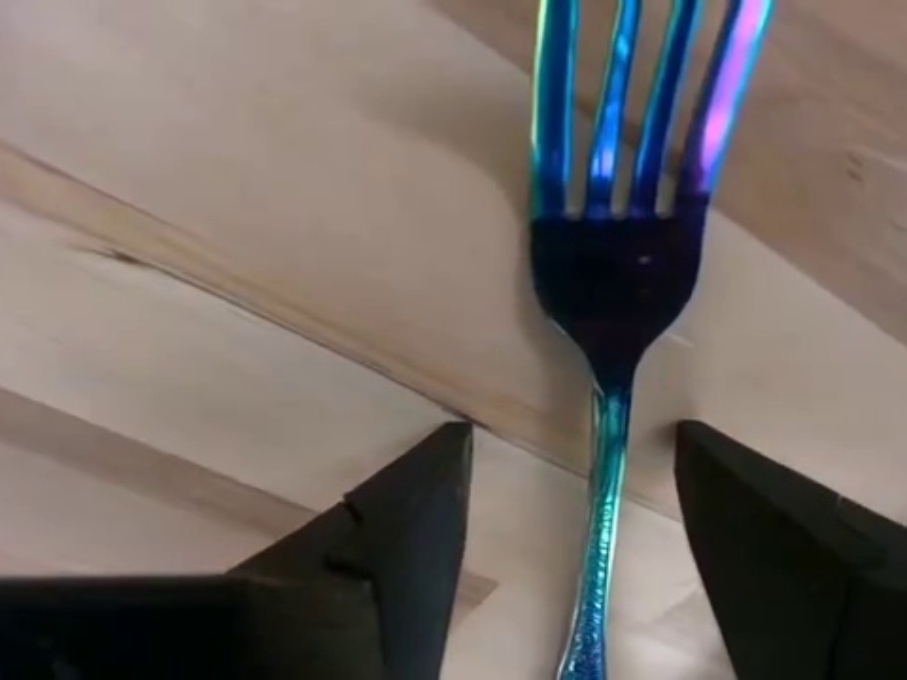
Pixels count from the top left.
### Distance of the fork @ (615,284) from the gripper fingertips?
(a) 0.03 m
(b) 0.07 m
(a)

